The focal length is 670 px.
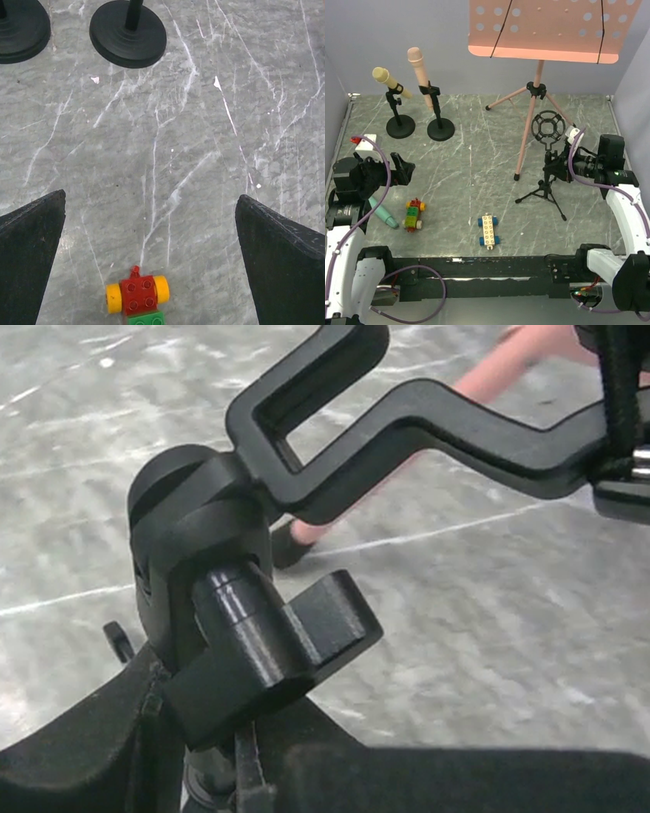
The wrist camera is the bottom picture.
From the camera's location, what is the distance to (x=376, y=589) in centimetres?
34.2

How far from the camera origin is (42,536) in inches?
13.53

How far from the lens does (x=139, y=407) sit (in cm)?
37.0

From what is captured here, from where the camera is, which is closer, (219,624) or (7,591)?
(219,624)

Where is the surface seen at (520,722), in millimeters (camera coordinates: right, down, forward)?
(89, 71, 325)

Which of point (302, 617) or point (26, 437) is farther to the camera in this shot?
point (26, 437)

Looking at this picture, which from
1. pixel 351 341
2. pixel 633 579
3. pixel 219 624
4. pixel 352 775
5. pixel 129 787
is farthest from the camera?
pixel 633 579

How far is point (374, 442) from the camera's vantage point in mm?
131

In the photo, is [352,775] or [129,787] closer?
[352,775]

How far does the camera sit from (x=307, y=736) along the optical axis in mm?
86

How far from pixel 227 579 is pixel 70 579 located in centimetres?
26.1

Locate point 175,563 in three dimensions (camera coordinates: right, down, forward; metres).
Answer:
(-0.024, -0.001, 0.104)

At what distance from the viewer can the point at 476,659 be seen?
33.3cm

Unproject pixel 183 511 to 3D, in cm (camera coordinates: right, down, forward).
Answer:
(-2.4, -1.0, 10.9)

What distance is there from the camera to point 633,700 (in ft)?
1.08

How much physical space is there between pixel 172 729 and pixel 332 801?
76 millimetres

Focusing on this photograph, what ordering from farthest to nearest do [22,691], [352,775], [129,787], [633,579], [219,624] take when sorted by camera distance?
[633,579], [22,691], [219,624], [129,787], [352,775]

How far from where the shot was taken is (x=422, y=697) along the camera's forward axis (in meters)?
0.33

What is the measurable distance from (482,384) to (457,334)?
166 millimetres

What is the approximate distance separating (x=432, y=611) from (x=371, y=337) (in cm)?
22.1

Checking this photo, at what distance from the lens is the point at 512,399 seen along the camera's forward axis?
380mm

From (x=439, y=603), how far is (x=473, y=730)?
62 mm

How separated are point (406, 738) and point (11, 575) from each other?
0.22 meters
